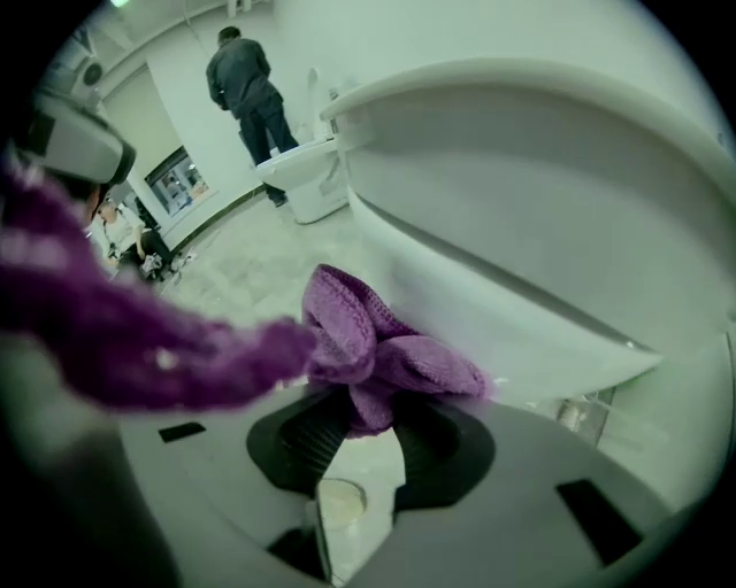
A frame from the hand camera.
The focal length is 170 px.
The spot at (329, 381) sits 9.4 cm from the camera.
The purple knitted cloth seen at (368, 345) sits 9.3 cm from the camera.
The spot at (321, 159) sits 82.6 cm from the camera.
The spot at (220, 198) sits 177.6 cm from the camera.
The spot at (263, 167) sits 73.1 cm from the camera.
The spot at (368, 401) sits 9.3 cm from the camera.
